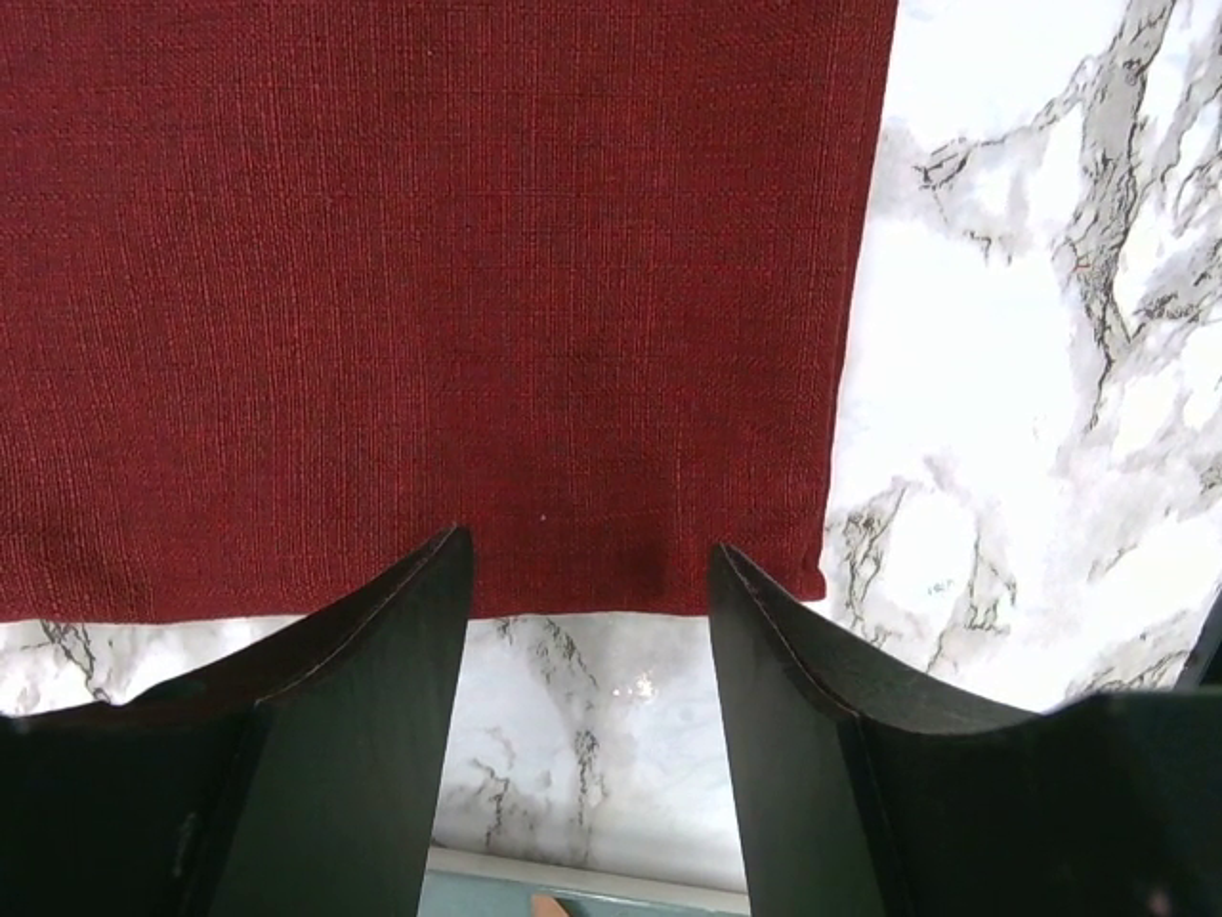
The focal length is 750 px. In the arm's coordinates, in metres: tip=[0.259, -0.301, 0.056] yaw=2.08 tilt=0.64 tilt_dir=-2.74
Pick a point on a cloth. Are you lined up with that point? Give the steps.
Cloth: pixel (371, 276)
Where the gripper would land, going straight down: (579, 513)
Gap right in the picture ≈ -0.044 m
Gap up in the picture ≈ 0.056 m
Picture right, in the arm's axes = (cos(yaw), sin(yaw)) = (cos(2.08), sin(2.08)) = (-0.487, 0.873)
Picture up, in the arm's axes = (-sin(yaw), cos(yaw)) = (-0.873, -0.487)
Move = gap right * picture right + gap up * picture up = -0.044 * (-0.487, 0.873) + 0.056 * (-0.873, -0.487) = (-0.027, -0.066) m
Goal = tip + move = (0.259, -0.301) + (-0.027, -0.066) = (0.232, -0.367) m
Length of the move = sqrt((-0.027)^2 + (-0.066)^2) = 0.071 m
Lined up (within 0.02 m)? 0.071 >= 0.02, so no
